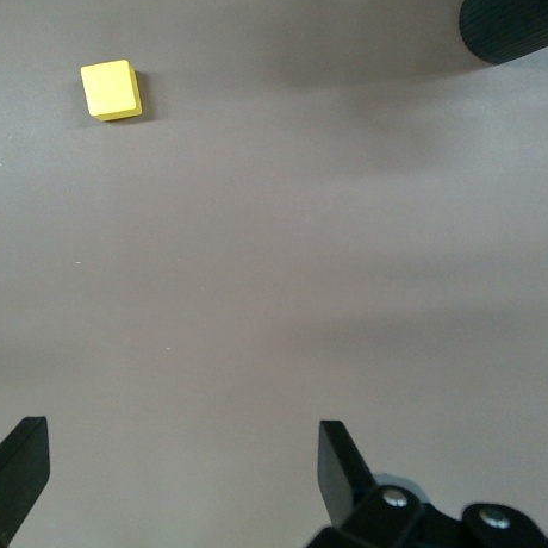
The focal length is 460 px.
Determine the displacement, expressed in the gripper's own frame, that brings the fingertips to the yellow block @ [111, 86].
3.8 in to the left, then 8.1 in up, then 13.1 in forward
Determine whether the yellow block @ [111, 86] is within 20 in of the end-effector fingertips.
Yes
